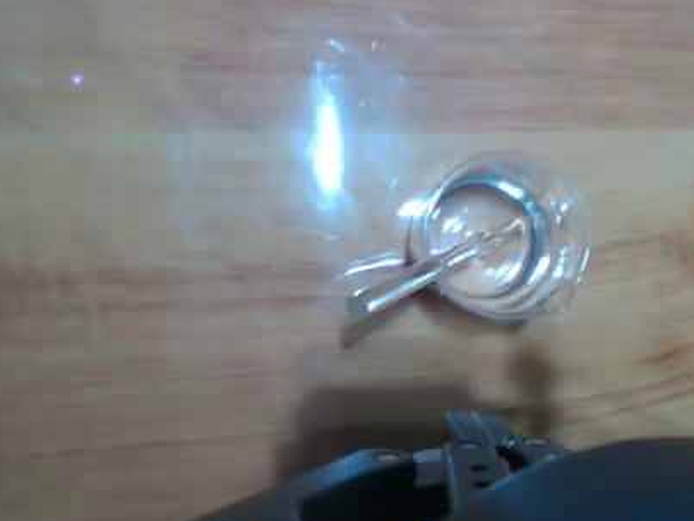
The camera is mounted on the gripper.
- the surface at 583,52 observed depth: 0.47m
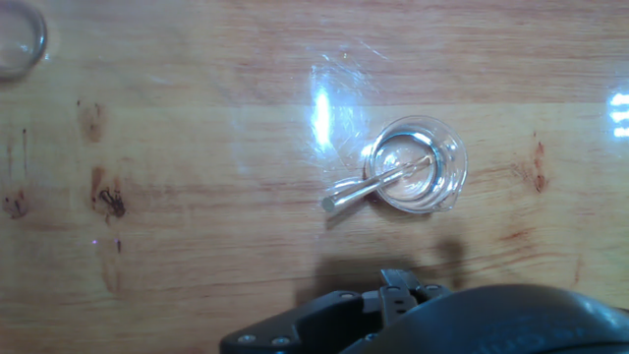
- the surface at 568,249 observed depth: 0.46m
